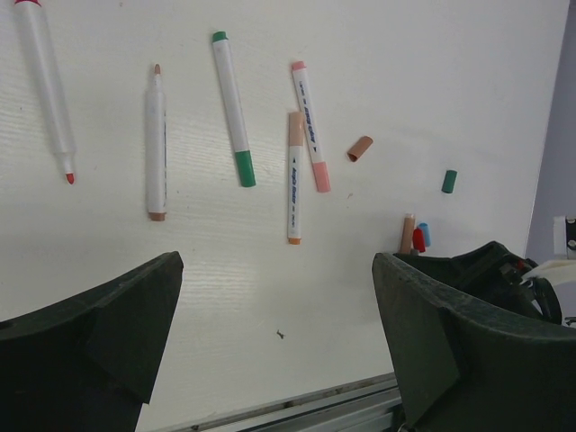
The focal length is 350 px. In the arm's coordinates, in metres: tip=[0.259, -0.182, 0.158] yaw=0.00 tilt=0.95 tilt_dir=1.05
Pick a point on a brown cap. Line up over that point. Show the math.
Brown cap: pixel (360, 148)
Where the gripper would land: (172, 225)
Gap right in the image ≈ 0.193 m
Gap up in the image ≈ 0.067 m
Image right, in the arm's axes = (cos(yaw), sin(yaw)) = (cos(0.00), sin(0.00)) = (1.000, 0.000)
Image up, in the arm's axes = (-sin(yaw), cos(yaw)) = (0.000, 1.000)
Move = gap right · image right + gap up · image up = 0.193 · (1.000, 0.000) + 0.067 · (0.000, 1.000) = (0.193, 0.067) m
New position = tip + move = (0.259, -0.182) + (0.193, 0.067) = (0.452, -0.115) m
Length of the move = √(0.193² + 0.067²) = 0.204 m
Already lined up (within 0.02 m)? 0.204 ≥ 0.02, so no
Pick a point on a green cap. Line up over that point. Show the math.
Green cap: pixel (449, 180)
Where the gripper would land: (172, 225)
Gap right in the image ≈ 0.363 m
Gap up in the image ≈ 0.034 m
Image right, in the arm's axes = (cos(yaw), sin(yaw)) = (cos(0.00), sin(0.00)) = (1.000, 0.000)
Image up, in the arm's axes = (-sin(yaw), cos(yaw)) = (0.000, 1.000)
Move = gap right · image right + gap up · image up = 0.363 · (1.000, 0.000) + 0.034 · (0.000, 1.000) = (0.363, 0.034) m
New position = tip + move = (0.259, -0.182) + (0.363, 0.034) = (0.622, -0.148) m
Length of the move = √(0.363² + 0.034²) = 0.365 m
Already lined up (within 0.02 m)? 0.365 ≥ 0.02, so no
